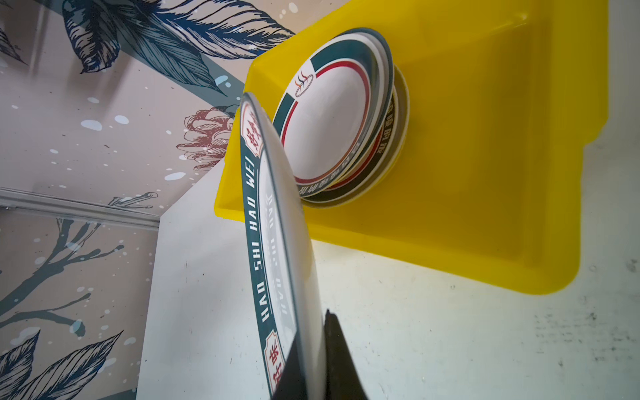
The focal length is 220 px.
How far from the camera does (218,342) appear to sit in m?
0.41

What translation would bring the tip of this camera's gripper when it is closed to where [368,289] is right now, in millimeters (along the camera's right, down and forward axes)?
(58, 50, 166)

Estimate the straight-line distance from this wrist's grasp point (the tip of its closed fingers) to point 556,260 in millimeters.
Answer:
116

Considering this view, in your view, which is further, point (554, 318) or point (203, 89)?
point (203, 89)

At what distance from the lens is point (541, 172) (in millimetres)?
121

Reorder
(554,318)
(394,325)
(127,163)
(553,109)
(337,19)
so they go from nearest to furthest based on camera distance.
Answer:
(553,109), (554,318), (394,325), (337,19), (127,163)

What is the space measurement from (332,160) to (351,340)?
194 millimetres

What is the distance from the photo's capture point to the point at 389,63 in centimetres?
20.5

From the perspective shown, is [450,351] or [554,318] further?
[450,351]

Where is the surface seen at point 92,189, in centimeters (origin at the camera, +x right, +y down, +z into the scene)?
(-63.8, -1.8, 63.0)

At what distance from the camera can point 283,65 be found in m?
0.35

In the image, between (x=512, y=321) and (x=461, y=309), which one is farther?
(x=461, y=309)

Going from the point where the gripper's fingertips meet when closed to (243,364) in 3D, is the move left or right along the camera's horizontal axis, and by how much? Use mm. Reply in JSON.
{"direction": "left", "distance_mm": 120}

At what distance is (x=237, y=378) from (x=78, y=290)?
0.59m

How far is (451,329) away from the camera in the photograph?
0.668ft

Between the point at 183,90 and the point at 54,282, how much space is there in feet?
2.00

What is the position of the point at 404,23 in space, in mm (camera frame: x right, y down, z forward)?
(93, -177, 245)

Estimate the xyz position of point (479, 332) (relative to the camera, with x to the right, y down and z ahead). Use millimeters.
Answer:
(137, 108, 191)

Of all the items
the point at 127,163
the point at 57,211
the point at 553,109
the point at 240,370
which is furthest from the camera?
the point at 57,211

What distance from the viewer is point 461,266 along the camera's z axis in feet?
0.43

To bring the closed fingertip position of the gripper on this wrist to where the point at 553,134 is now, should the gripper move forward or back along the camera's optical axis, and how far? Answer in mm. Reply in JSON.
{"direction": "forward", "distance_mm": 25}

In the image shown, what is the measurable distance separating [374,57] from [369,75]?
15mm

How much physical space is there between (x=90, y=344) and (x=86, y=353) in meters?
0.02

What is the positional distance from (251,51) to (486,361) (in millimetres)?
496

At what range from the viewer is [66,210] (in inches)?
25.22

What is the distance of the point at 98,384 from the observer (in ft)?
1.92

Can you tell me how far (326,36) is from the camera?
11.17 inches
